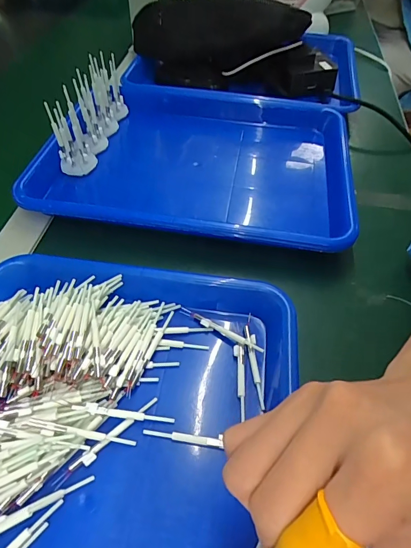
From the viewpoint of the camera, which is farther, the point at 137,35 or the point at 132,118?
the point at 137,35

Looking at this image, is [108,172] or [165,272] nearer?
[165,272]

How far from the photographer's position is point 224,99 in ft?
1.641

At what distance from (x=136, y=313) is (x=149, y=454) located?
107 mm

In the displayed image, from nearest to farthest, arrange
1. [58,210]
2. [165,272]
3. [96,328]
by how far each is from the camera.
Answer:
[96,328] → [165,272] → [58,210]

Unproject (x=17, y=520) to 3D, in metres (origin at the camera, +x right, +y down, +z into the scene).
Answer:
(-0.106, 0.139, 0.215)

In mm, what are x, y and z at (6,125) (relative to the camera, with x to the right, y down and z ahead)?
(-357, -266, 683)

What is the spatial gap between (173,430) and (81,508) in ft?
0.228

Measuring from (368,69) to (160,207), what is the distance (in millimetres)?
496

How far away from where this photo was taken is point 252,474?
6.34 inches

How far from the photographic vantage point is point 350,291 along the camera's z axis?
0.345 m

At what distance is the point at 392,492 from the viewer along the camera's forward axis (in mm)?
125

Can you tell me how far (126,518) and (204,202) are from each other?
296mm

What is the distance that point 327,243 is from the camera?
0.338 metres

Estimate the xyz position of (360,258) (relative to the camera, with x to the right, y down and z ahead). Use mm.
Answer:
(152, -15, 374)

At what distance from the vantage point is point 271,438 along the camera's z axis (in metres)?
0.165

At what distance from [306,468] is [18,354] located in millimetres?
205

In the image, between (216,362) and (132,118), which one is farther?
(132,118)

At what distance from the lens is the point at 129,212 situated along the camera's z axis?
353 millimetres

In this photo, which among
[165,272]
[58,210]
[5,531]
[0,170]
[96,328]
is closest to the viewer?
[5,531]

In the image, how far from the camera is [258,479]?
0.159m

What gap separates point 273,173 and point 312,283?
0.154 meters

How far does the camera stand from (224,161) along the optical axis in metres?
0.434
